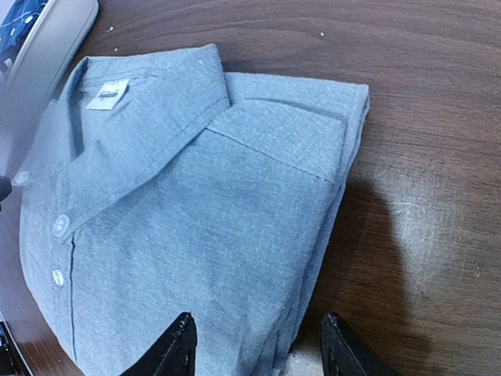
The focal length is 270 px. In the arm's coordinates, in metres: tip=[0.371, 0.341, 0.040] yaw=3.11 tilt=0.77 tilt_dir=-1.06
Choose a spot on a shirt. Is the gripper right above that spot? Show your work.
Shirt: at (189, 197)
Spot straight below the gripper: (258, 328)
Gap right in the image ≈ -0.029 m
Gap up in the image ≈ 0.053 m
Image right, in the arm's axes = (cos(yaw), sin(yaw)) = (cos(3.11), sin(3.11)) = (-1.000, 0.032)
Image up, in the arm's axes = (-sin(yaw), cos(yaw)) = (-0.032, -1.000)
Move = gap right × image right + gap up × image up = -0.029 × (-1.000, 0.032) + 0.053 × (-0.032, -1.000) = (0.027, -0.054) m
New position = tip + move = (0.371, 0.341) + (0.027, -0.054) = (0.398, 0.287) m
Distance to move = √(0.027² + (-0.054)²) = 0.060 m
Lined up (within 0.02 m)? 0.060 ≥ 0.02, so no
